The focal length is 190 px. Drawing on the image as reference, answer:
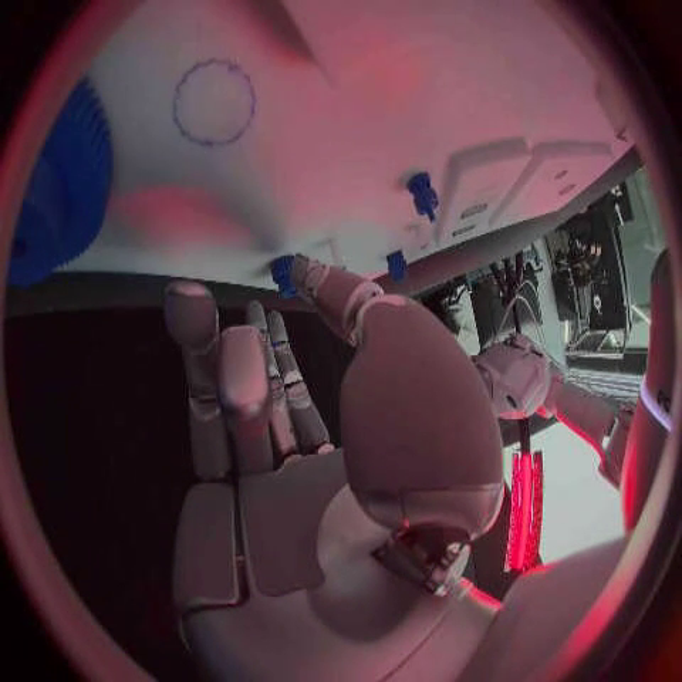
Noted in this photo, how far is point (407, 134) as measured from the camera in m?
0.058

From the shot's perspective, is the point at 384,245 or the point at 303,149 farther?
the point at 384,245

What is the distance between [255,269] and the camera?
132 mm

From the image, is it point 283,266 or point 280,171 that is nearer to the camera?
point 280,171

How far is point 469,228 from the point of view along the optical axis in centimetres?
15.5

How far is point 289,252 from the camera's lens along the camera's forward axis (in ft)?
0.422

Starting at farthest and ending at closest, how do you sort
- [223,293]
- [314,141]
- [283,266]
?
[223,293] → [283,266] → [314,141]

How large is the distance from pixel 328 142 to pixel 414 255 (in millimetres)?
189

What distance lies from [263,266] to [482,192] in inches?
6.54

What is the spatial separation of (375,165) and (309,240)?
0.204ft

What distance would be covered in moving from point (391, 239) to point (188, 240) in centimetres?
15.4

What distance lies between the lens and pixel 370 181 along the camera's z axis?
3.32 inches

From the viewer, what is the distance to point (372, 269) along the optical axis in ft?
0.739

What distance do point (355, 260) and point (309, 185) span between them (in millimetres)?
114

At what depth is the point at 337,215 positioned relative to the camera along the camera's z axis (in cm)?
10.6

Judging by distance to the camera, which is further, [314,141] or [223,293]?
[223,293]

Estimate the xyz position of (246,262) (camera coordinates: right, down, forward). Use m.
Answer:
(-0.061, -0.043, 0.118)

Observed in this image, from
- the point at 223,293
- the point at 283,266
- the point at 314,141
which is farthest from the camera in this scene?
the point at 223,293

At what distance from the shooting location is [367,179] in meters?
0.083

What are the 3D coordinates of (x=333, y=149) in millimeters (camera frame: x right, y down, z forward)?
(-1, -60, 61)

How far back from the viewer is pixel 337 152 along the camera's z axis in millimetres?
63

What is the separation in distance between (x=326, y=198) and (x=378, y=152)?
3.3cm

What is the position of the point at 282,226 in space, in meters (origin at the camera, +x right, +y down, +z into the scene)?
(-0.031, -0.052, 0.099)
